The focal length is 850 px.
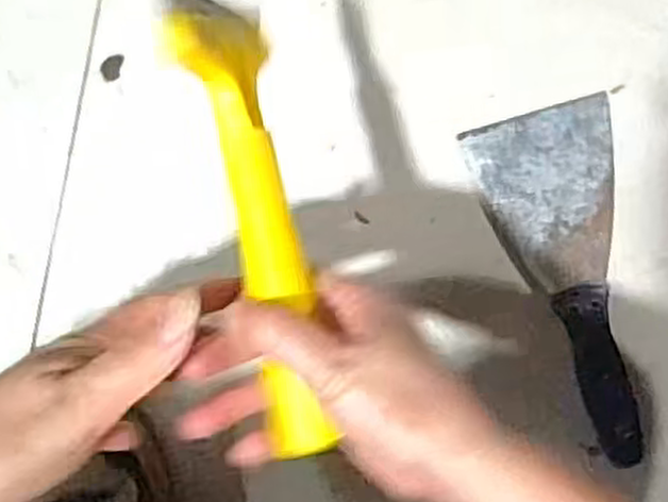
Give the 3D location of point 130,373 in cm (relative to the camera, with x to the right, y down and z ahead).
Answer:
(-7.5, 4.5, 31.5)

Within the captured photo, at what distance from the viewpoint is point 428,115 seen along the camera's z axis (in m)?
0.545

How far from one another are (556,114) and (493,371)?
0.173 meters

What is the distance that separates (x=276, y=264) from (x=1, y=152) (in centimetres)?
29.7

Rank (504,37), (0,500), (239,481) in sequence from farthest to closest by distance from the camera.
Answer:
(239,481) > (504,37) > (0,500)

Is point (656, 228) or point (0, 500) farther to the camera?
point (656, 228)

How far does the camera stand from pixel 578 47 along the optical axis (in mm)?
536

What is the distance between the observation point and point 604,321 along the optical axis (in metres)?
0.545

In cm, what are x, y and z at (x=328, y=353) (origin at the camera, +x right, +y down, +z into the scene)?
(-0.2, 3.9, 31.8)

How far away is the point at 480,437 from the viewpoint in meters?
0.312

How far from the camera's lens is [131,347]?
31.9 cm

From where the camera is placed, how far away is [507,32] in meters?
0.536

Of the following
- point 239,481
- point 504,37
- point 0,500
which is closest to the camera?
point 0,500

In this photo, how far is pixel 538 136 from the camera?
0.543 metres

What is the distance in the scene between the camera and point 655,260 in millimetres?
558

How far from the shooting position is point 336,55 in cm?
54.5

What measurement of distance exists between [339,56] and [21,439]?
1.085 feet

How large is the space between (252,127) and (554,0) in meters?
0.273

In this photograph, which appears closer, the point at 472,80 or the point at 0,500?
the point at 0,500

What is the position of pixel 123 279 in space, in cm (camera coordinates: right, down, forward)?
(-14.1, 1.9, 57.7)

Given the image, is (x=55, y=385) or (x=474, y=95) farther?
(x=474, y=95)

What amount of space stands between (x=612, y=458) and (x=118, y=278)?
349 millimetres

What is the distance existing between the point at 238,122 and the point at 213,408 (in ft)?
0.408
